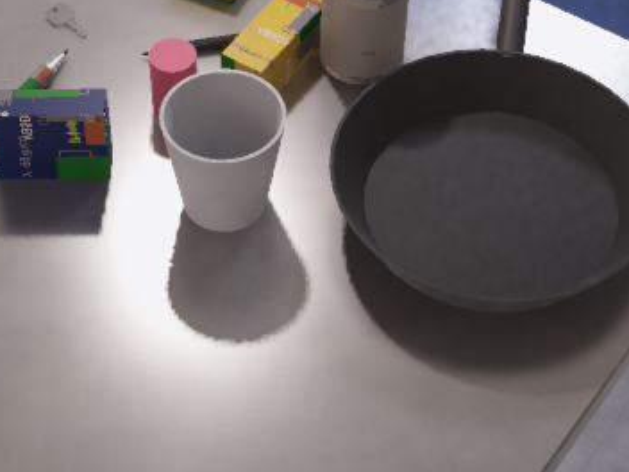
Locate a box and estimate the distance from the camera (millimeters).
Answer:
[47,133], 1230 millimeters

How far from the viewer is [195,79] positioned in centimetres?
121.4

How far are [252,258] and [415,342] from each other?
0.135 m

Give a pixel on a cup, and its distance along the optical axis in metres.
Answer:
[224,131], 1.254 metres

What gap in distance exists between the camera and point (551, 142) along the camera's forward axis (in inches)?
51.20

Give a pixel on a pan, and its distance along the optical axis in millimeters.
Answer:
(499, 165), 1285 millimeters

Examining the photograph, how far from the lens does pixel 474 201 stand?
1262 millimetres

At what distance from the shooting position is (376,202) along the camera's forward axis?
1259 mm

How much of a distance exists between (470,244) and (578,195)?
9.4 cm

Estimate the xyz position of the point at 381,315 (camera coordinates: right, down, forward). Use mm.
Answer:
(47, 56, 1201)

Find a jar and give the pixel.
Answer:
(363,8)

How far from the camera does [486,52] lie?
1302 mm

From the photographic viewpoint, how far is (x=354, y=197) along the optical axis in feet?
4.081

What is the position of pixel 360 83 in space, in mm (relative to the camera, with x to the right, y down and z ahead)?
(36, -120, 1329)

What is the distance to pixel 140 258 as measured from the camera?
48.29 inches

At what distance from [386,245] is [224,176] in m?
0.137

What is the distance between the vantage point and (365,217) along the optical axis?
4.097ft
